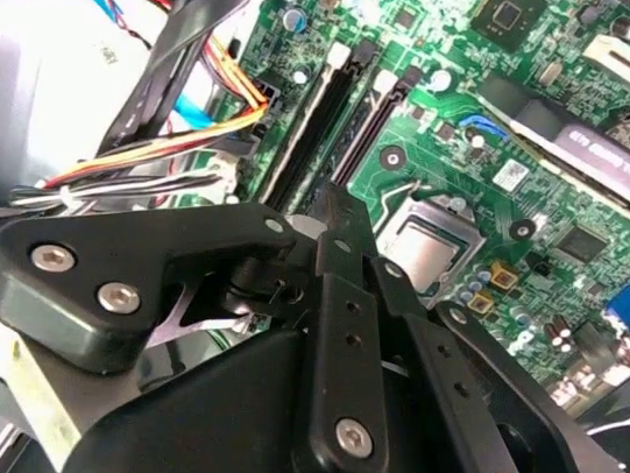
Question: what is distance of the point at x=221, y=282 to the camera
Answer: Roughly 4.5 in

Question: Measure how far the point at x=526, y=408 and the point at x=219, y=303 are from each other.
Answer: Roughly 2.9 in

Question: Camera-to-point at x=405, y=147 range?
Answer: Roughly 8.3 in

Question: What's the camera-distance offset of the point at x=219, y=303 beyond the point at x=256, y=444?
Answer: Roughly 1.9 in

